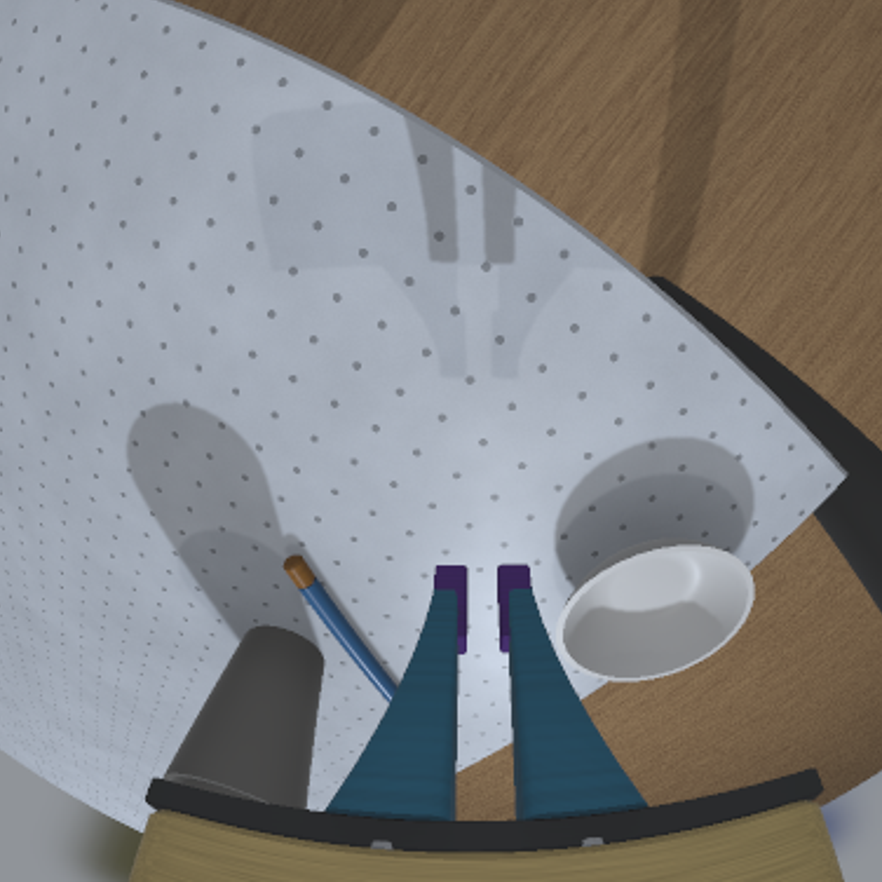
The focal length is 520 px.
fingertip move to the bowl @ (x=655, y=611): Right: 8.3 centimeters; down: 8.0 centimeters; forward: 5.1 centimeters
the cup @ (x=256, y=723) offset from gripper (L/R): Left: 9.5 centimeters
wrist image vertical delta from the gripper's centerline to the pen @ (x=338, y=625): Down: 8.8 centimeters
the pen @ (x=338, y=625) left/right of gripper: Left
